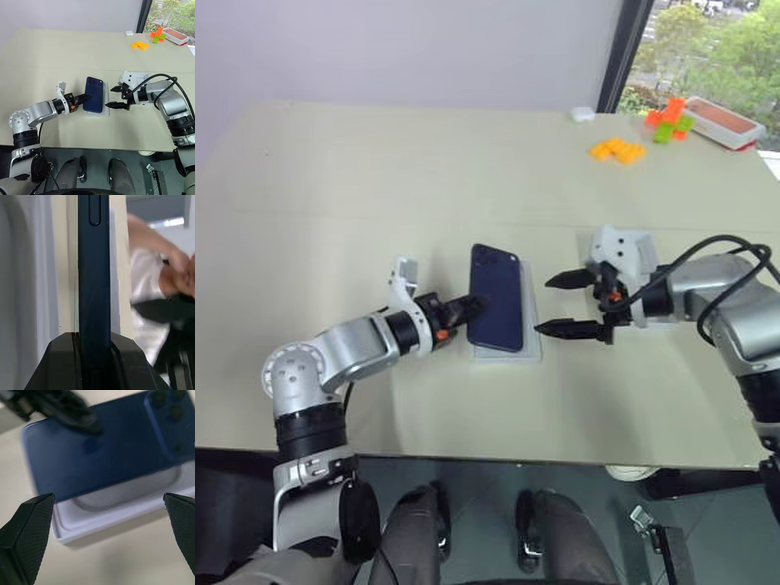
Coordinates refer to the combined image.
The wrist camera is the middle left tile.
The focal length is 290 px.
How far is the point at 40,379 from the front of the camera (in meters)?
0.07

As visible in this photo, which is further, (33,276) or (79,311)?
(33,276)

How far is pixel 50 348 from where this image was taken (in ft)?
0.26

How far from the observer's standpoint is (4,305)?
0.504ft

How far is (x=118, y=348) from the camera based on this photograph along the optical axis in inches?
3.12

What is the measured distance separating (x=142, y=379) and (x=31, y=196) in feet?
0.53

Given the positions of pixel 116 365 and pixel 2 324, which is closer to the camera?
pixel 116 365

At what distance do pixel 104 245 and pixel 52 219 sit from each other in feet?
0.53

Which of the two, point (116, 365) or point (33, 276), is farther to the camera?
point (33, 276)

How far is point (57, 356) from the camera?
0.08 metres

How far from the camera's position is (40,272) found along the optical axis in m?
0.20

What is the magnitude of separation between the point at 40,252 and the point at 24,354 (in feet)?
0.24

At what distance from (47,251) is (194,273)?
908 millimetres

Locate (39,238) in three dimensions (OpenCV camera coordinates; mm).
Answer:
(-40, -37, 202)

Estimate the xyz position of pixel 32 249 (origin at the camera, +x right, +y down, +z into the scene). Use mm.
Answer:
(-42, -28, 190)

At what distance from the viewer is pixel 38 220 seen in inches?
7.97

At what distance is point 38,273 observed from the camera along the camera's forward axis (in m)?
0.20

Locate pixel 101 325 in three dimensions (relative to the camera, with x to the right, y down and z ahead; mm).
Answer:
(1, 9, 78)

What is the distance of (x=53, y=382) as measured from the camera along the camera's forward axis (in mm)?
65

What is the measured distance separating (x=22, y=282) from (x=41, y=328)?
0.118 feet
